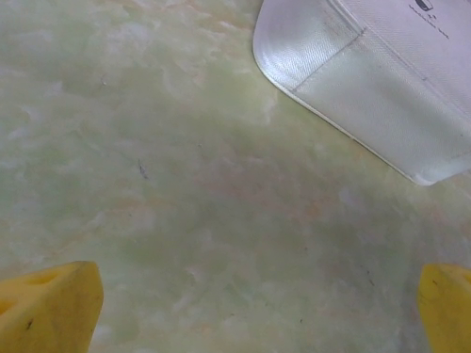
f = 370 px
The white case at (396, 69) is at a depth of 27.8 cm.
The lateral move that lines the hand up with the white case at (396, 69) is 10.2 cm to the right.
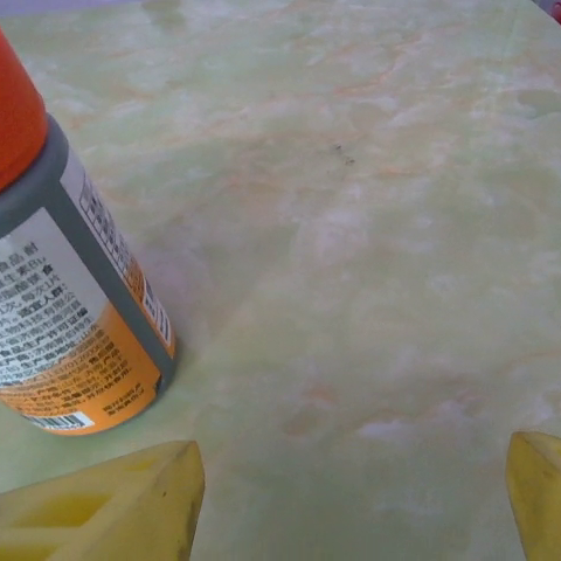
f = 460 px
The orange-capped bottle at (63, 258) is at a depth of 9.8 cm.
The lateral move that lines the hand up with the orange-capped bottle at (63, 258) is 6.3 cm to the left.
